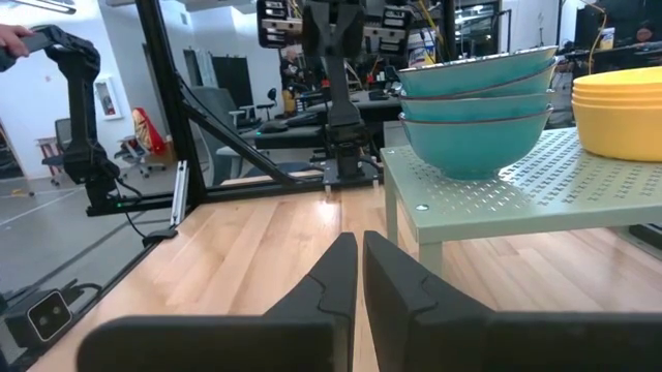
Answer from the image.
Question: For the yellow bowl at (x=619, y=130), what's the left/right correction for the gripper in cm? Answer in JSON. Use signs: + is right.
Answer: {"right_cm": 22.5}

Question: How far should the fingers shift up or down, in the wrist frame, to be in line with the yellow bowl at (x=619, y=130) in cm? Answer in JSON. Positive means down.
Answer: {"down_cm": -0.4}

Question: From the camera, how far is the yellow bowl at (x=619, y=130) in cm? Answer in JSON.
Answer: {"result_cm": 26.9}

